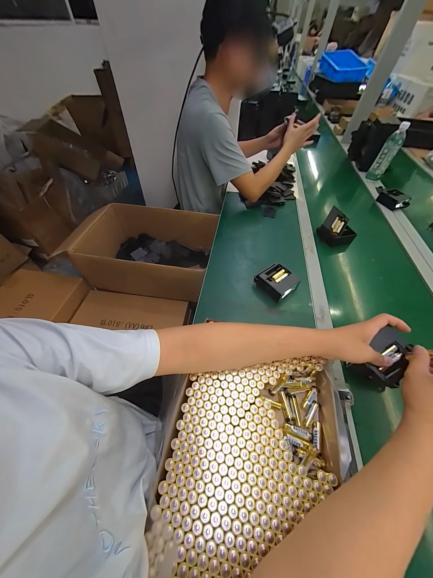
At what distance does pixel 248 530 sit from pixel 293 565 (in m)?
0.06

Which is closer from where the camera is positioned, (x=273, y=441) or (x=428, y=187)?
(x=273, y=441)

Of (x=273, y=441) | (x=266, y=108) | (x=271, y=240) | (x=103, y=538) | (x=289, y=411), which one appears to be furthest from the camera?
(x=266, y=108)

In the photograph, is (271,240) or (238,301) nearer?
(238,301)

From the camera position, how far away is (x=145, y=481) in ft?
0.95

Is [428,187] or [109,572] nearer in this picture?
[109,572]

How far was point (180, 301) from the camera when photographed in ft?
2.52

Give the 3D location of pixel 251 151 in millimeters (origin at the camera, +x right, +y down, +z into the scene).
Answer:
(181, -703, 1025)

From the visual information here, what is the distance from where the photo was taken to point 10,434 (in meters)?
0.17

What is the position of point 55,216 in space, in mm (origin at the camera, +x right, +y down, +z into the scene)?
(-1068, -483, 1329)

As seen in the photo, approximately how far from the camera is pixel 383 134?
0.92 m

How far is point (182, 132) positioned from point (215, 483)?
1033mm

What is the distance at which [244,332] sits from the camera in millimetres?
353

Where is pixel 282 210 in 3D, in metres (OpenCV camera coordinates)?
(0.266, -0.315, 0.804)

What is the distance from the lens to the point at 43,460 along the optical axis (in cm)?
17.5

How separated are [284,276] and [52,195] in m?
1.64

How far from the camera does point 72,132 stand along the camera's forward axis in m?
1.83

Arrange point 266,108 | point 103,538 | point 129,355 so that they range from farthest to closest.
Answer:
point 266,108, point 129,355, point 103,538

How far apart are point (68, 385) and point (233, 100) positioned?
1.19m

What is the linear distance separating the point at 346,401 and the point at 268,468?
20.7 centimetres

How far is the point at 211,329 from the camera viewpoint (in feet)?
1.14

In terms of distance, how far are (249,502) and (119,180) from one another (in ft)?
8.69

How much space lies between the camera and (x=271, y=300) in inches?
21.22
